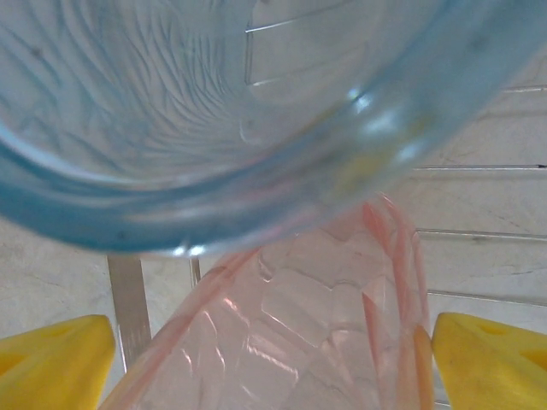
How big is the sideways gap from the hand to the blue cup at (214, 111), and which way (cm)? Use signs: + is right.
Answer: -2.9
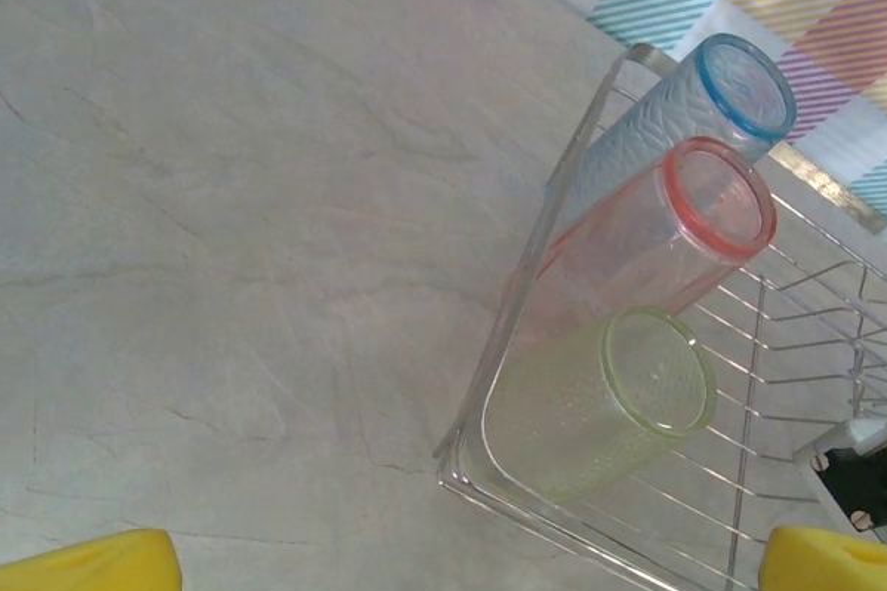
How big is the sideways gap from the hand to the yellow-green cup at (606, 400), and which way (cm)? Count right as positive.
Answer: 5.4
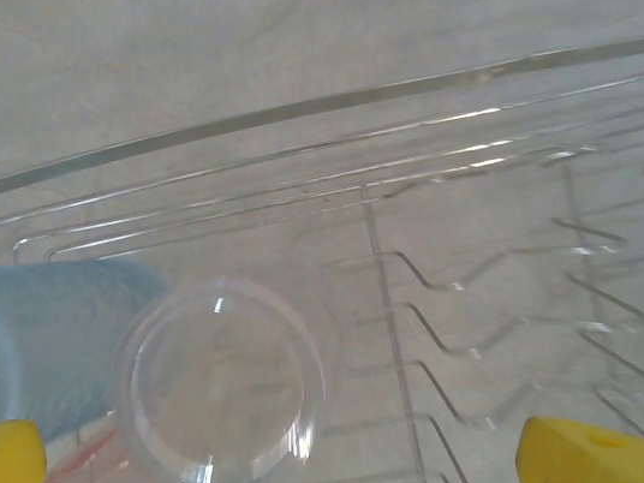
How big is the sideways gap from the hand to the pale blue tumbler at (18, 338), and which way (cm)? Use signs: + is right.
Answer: -7.8
